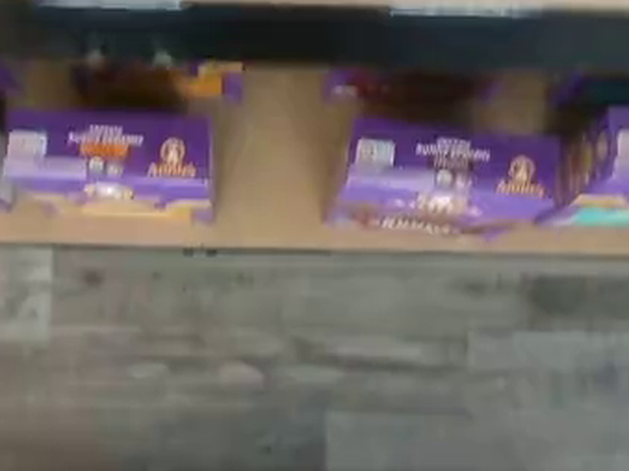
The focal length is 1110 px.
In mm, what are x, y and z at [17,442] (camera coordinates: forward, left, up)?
(959, 259, -181)

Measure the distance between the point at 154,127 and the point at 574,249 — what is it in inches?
15.69

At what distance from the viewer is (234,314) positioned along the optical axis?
0.984 metres

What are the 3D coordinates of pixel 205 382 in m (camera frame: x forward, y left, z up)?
(0.975, 0.096, -0.130)

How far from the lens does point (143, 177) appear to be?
0.729m

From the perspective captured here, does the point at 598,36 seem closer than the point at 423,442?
Yes

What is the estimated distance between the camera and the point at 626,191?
2.632 feet

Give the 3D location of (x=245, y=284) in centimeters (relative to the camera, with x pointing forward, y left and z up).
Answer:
(98.7, 6.1, -4.4)

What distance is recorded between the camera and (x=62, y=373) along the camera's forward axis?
38.12 inches

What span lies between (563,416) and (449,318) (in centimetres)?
12.8

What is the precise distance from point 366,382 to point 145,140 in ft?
1.164

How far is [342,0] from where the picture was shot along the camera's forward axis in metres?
0.293

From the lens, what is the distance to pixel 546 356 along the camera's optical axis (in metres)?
0.996

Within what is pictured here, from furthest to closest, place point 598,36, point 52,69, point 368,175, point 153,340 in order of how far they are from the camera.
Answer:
point 153,340
point 52,69
point 368,175
point 598,36

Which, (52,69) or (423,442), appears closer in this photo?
(52,69)

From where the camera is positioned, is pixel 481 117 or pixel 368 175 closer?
pixel 368 175

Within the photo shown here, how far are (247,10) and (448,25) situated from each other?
0.186ft

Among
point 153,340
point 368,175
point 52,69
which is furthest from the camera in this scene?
point 153,340

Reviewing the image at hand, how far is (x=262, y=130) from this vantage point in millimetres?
936

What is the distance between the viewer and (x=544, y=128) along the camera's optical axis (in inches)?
36.51

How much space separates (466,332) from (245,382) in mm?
199

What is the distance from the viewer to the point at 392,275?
0.996 metres

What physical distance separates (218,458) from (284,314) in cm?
13.9
